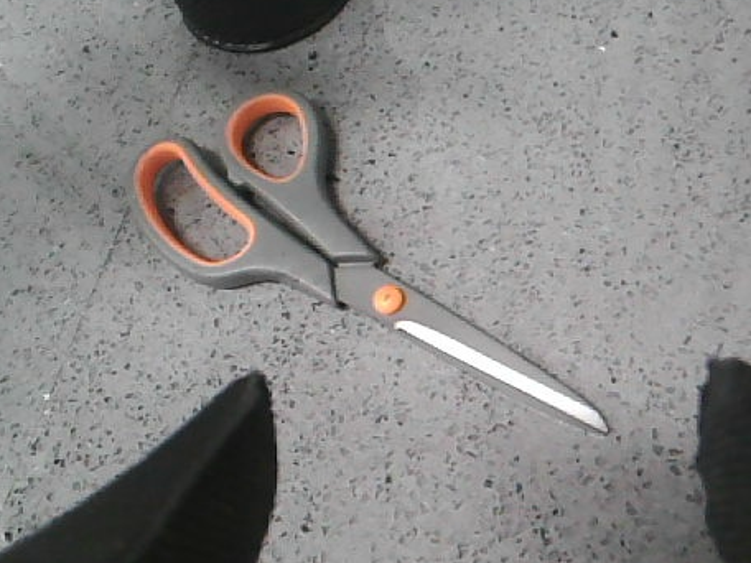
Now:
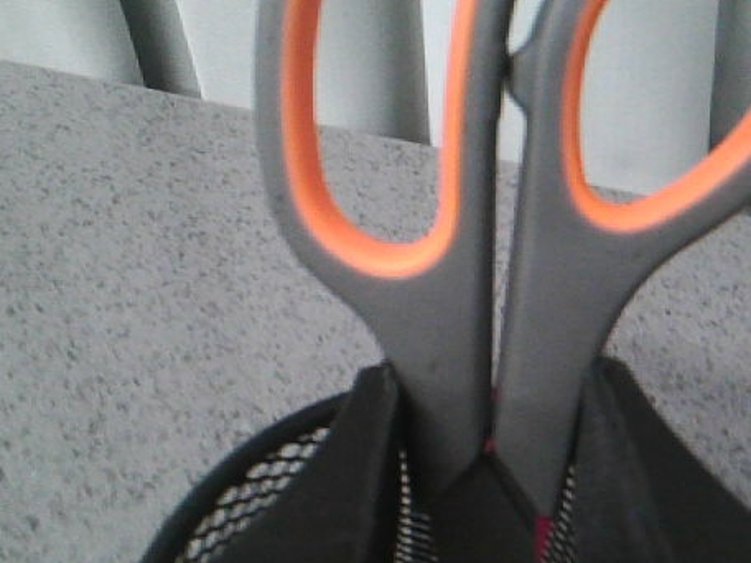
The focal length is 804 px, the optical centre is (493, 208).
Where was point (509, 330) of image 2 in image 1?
moved
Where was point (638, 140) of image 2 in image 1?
out of view
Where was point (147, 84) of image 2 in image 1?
out of view
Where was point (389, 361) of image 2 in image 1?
on the gripper
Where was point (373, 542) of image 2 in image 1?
on the gripper
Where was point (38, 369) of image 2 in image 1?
out of view
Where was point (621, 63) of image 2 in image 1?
out of view
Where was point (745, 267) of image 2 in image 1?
out of view
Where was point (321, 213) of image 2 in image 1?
moved
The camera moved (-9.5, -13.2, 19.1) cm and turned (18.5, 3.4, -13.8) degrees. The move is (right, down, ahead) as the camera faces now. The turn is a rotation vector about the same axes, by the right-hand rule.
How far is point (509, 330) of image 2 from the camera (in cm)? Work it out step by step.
In image 1: it moved, so can't triangulate
Depth by eye ≈ 11.5 cm
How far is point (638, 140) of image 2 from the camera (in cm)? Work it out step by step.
In image 1: out of view, so can't triangulate
Depth by eye ≈ 34.9 cm
